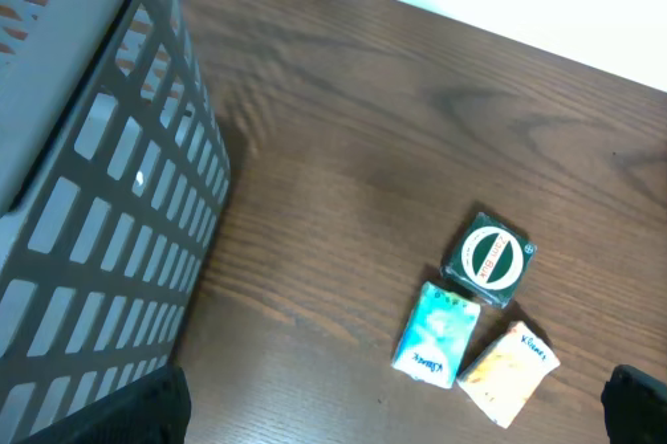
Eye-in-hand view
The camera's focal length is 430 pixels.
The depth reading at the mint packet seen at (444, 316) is 355 millimetres.
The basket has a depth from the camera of 165 millimetres.
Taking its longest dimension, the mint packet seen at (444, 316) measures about 76 millimetres.
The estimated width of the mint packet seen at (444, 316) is 50 millimetres.
